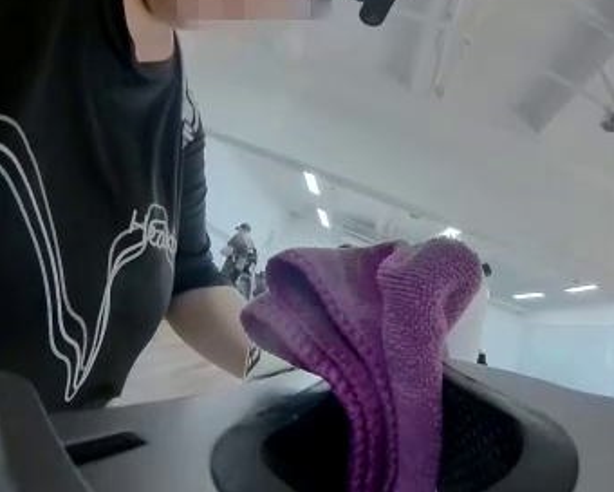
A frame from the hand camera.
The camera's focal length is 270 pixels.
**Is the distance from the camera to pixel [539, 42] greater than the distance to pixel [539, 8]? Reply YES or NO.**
YES

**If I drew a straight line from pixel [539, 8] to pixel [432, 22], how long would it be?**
About 0.92 meters apart.

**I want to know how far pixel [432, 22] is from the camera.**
It's about 1.68 meters away.

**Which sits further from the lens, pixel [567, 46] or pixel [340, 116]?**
The farther one is pixel [340, 116].

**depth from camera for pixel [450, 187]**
Pixel [450, 187] sits about 2.37 meters away.

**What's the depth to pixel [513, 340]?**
That's 5.48 meters.

